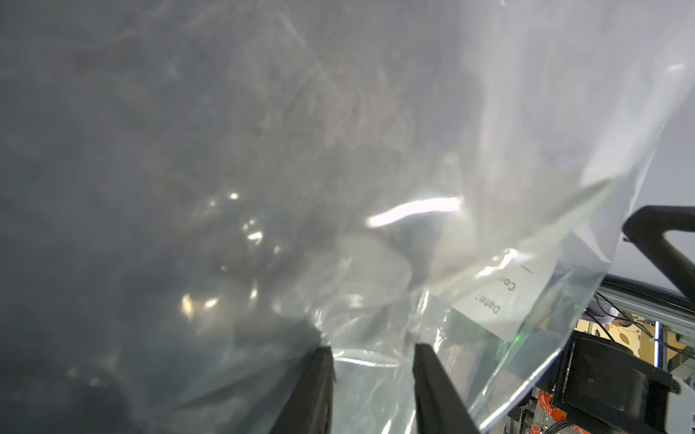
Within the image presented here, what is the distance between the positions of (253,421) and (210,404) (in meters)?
0.02

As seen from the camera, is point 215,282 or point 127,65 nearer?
point 127,65

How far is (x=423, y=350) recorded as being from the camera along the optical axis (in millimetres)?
89

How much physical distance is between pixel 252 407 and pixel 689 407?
0.39 m

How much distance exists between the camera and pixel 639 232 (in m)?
0.12

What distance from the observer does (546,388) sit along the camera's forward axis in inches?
11.95

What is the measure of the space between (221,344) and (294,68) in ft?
0.21

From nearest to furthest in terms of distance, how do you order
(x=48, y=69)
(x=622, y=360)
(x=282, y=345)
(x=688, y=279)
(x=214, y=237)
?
(x=48, y=69) → (x=214, y=237) → (x=282, y=345) → (x=688, y=279) → (x=622, y=360)

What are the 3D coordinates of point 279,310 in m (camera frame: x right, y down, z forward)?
(-0.019, 0.025, 0.083)

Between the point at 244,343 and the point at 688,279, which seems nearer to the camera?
the point at 244,343

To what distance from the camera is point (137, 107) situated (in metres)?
0.05

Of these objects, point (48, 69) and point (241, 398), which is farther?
point (241, 398)

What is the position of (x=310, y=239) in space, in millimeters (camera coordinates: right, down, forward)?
(-10, 6, 86)

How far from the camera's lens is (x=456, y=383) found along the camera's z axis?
206mm

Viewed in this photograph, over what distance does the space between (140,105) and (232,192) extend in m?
0.02

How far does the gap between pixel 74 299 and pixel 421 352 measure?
0.08 m

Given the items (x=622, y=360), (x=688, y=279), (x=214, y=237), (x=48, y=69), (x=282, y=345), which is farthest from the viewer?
(x=622, y=360)

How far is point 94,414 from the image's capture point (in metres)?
0.06

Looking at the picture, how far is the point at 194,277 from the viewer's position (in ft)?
0.21

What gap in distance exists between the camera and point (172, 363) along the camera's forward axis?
65 mm

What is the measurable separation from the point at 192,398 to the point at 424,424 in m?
0.06

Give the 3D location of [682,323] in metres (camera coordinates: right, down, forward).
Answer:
(0.626, 0.186, 0.482)

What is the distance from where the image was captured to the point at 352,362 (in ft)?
0.38
